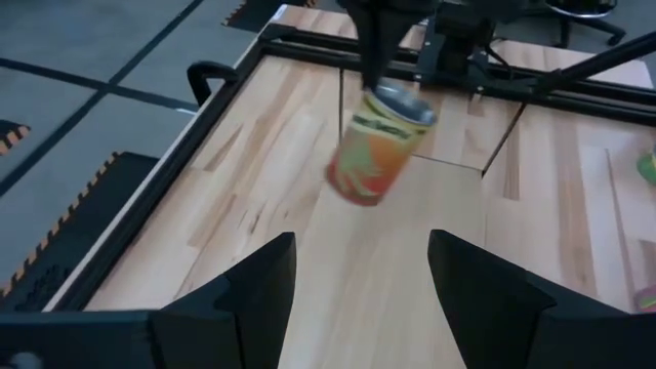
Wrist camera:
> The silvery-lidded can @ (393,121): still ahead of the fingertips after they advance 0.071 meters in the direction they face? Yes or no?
yes
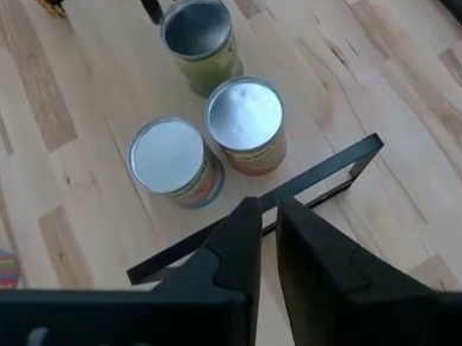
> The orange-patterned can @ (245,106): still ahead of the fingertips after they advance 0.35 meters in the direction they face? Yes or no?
no
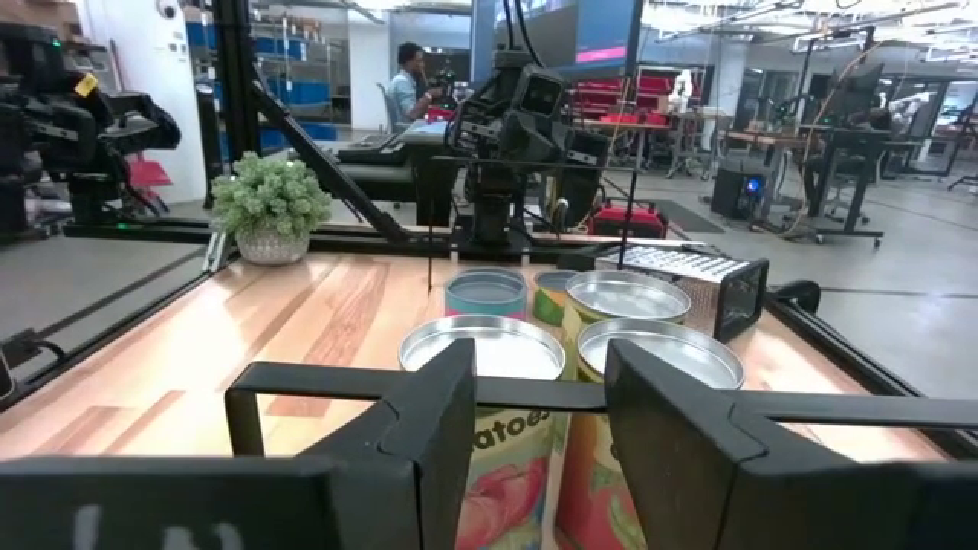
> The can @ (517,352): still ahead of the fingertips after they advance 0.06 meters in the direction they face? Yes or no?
yes
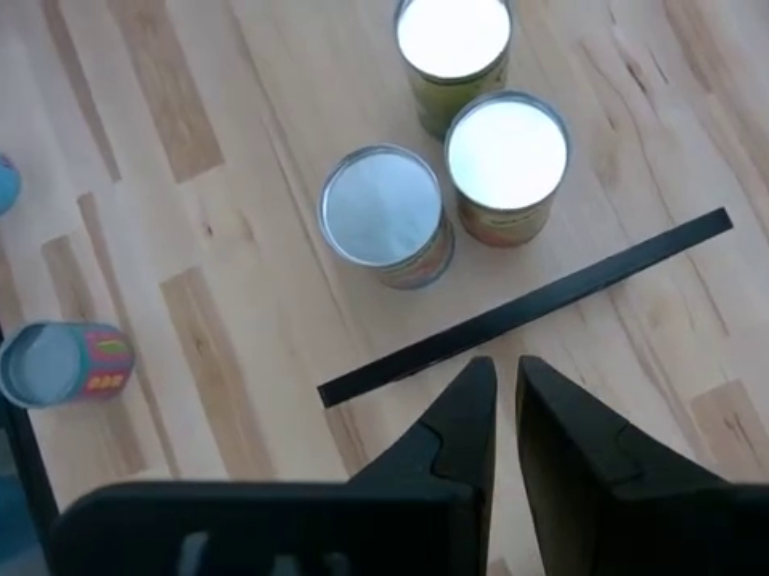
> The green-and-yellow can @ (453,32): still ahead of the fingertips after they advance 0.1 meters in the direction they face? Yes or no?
yes
